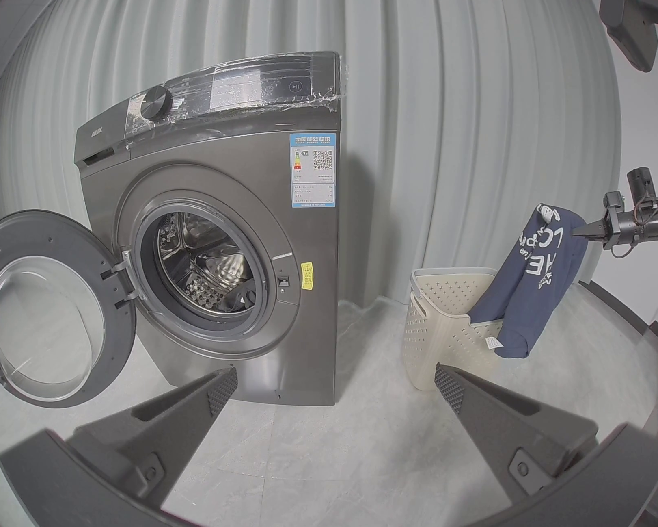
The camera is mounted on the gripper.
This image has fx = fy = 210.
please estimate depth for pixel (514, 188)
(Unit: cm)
around 80.4 centimeters

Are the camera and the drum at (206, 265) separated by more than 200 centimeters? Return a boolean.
false

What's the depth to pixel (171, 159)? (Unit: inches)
around 10.9 inches

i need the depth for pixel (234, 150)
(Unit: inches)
around 10.9 inches

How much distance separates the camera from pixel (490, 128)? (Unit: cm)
around 69.4 centimeters

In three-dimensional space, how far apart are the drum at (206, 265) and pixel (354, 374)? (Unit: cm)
around 67.0 centimeters

